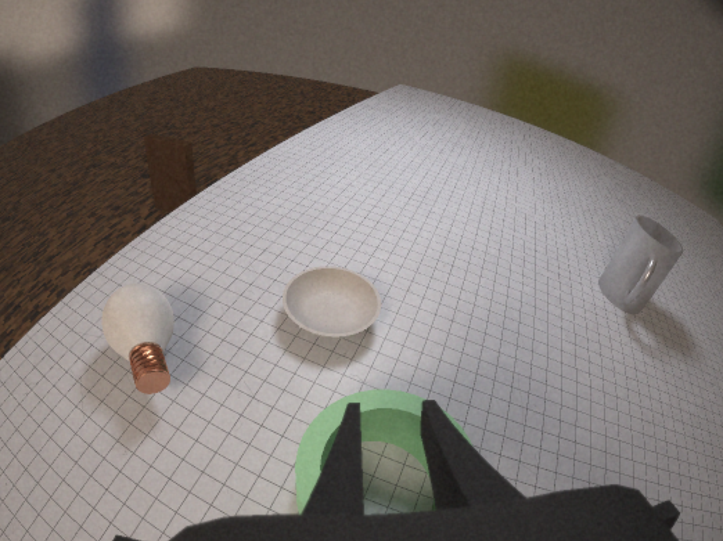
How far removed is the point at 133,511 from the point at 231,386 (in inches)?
4.56

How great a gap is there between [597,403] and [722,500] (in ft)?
0.63

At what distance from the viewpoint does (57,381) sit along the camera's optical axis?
0.22 m

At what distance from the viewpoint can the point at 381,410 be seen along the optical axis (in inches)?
8.24

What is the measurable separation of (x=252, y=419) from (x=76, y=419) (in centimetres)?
13.8

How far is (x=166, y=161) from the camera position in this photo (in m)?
1.63

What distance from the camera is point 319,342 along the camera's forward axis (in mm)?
299

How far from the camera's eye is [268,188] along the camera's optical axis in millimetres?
476

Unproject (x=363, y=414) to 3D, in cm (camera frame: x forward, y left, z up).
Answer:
(20.7, -0.1, -8.3)

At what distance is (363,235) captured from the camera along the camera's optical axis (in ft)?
1.38

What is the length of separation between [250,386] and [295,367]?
3.8 cm

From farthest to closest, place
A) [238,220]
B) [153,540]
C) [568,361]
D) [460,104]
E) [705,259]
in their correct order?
[460,104] → [705,259] → [238,220] → [568,361] → [153,540]

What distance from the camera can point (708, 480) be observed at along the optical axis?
0.705 ft

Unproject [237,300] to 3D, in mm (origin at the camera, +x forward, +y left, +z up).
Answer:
(320, 109, -26)

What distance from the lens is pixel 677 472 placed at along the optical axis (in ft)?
0.74

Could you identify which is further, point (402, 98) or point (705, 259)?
point (402, 98)

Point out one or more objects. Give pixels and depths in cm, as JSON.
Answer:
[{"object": "mug", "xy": [636, 262], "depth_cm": 36.0}, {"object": "bulb", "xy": [140, 332], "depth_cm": 22.4}, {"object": "bowl", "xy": [331, 302], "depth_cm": 33.0}]
